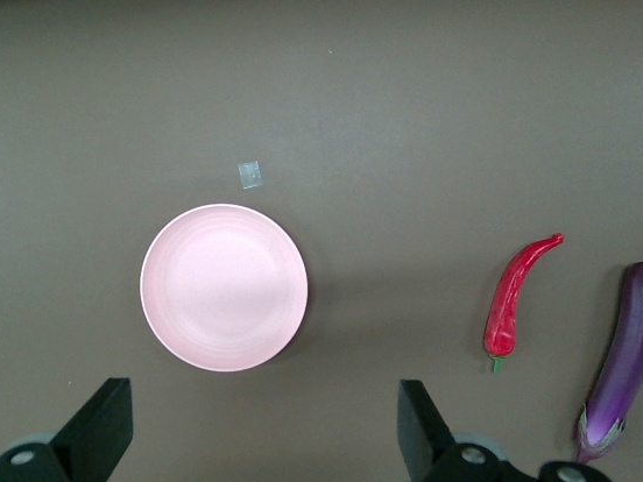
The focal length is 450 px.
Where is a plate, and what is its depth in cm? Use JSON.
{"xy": [223, 271], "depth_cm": 54.4}
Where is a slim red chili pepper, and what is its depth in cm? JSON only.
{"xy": [499, 341], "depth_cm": 51.0}
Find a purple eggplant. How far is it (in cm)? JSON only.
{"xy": [636, 337], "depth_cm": 49.3}
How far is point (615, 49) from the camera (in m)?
0.514
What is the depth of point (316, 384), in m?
0.549
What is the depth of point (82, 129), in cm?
55.7
